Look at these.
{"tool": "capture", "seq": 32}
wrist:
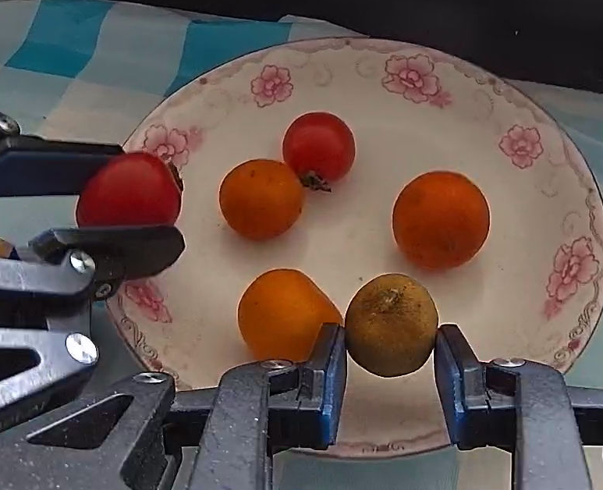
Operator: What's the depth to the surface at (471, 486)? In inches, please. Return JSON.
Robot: {"value_in": 6.5}
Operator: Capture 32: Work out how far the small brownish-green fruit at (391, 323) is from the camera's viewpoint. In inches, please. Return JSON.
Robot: {"value_in": 5.0}
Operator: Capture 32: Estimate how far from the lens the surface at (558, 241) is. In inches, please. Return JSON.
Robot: {"value_in": 7.5}
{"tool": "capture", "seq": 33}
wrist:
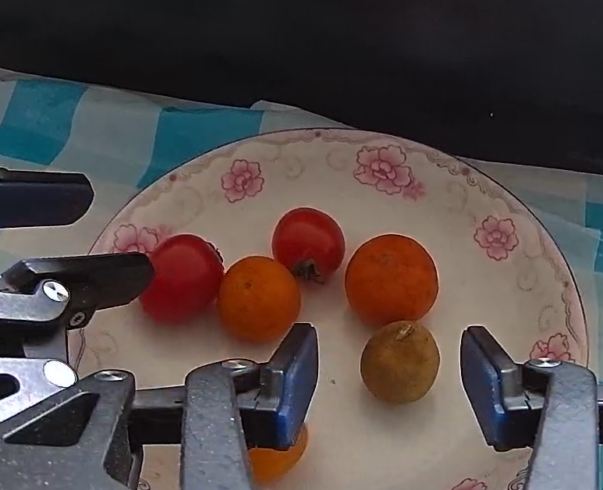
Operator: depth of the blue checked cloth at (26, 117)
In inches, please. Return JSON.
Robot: {"value_in": 11.8}
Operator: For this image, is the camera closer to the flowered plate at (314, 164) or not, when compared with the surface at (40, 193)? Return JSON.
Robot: {"value": false}
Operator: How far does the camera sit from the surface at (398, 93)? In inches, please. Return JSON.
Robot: {"value_in": 10.2}
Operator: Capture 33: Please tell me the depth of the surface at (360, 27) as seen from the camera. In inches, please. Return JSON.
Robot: {"value_in": 9.4}
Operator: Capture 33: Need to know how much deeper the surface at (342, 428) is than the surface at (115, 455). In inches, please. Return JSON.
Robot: {"value_in": 4.4}
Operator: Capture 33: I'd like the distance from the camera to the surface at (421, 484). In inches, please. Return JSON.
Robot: {"value_in": 6.5}
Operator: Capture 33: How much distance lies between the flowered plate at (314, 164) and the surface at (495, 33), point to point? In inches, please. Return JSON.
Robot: {"value_in": 3.7}
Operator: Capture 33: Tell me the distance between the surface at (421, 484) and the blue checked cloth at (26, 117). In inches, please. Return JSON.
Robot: {"value_in": 10.9}
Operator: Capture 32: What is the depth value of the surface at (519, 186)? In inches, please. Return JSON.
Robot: {"value_in": 8.3}
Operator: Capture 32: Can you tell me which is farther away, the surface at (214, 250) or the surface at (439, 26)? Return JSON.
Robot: {"value": "surface at (439, 26)"}
